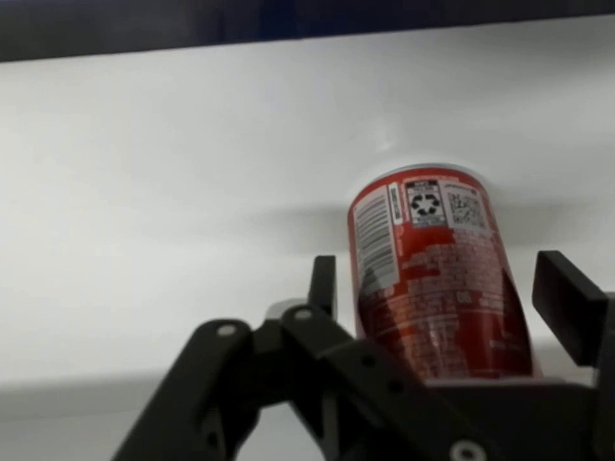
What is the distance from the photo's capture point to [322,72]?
0.455ft

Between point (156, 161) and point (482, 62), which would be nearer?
point (482, 62)

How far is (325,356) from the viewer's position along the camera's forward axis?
0.310ft

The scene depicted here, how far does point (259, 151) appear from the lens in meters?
0.163

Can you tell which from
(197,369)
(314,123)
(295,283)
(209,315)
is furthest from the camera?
(209,315)

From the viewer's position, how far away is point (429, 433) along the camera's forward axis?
0.071 m

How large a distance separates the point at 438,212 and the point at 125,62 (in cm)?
10.5

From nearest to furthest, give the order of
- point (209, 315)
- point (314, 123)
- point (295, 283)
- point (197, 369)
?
point (197, 369) < point (314, 123) < point (295, 283) < point (209, 315)

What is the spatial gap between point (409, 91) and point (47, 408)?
1.176 ft

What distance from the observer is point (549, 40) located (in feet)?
0.423

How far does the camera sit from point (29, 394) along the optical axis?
13.37 inches

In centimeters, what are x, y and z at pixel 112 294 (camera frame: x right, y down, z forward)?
(-9.3, 3.1, 23.5)

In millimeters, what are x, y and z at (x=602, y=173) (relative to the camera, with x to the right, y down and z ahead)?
(113, -22, 169)

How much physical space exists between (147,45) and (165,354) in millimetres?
203

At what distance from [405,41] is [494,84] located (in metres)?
0.033

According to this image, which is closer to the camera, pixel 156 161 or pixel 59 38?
pixel 59 38

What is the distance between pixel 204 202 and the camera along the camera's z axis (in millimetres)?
183

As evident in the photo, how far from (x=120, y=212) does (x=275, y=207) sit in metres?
0.060

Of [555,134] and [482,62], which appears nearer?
[482,62]

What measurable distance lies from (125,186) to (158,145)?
0.084ft

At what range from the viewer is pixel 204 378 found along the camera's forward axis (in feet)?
0.324

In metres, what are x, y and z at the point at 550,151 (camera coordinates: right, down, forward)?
(0.088, -0.029, 0.162)

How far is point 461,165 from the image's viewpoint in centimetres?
16.7
